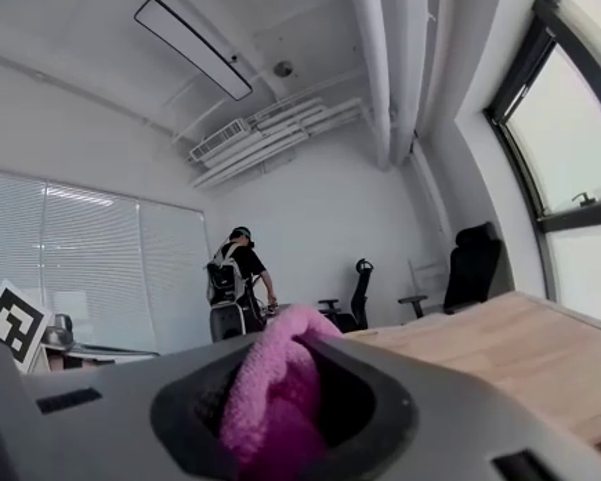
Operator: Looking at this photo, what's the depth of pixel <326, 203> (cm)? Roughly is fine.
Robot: 260
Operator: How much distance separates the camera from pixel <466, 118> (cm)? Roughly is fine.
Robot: 113
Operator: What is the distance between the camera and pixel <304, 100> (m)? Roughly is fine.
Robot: 2.29
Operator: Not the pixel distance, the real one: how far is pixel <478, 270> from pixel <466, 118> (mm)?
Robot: 1074
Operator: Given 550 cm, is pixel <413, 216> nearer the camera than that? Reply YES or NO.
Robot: YES
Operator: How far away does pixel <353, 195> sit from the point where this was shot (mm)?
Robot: 2487
